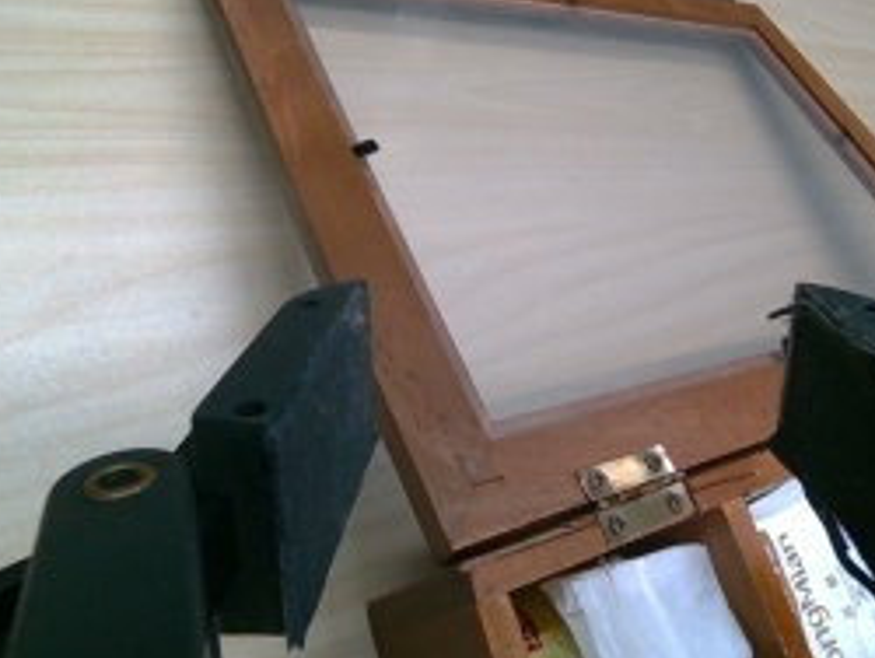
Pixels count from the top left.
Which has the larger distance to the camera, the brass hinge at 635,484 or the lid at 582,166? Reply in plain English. Measured from the camera, the farther of the brass hinge at 635,484 and the lid at 582,166 is the lid.
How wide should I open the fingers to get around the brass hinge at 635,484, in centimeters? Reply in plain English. In reality, the brass hinge at 635,484 is 1.5 centimeters wide.
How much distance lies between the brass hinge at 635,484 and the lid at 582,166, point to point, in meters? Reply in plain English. The Euclidean distance from the brass hinge at 635,484 to the lid at 582,166 measures 0.143 meters.
